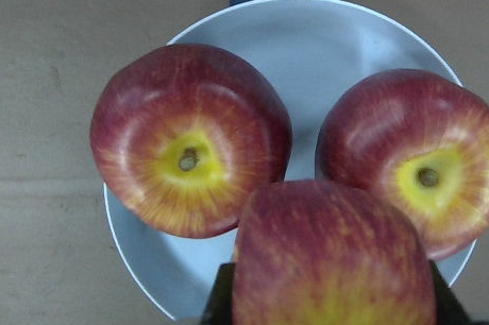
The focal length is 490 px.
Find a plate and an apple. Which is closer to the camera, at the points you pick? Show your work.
Plate: pixel (314, 46), depth ≈ 23.2 cm
Apple: pixel (191, 126), depth ≈ 17.3 cm
Depths: 17.3 < 23.2
Closer to the camera: apple
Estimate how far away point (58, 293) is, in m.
0.265
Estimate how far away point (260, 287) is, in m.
0.119
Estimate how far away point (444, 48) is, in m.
0.240
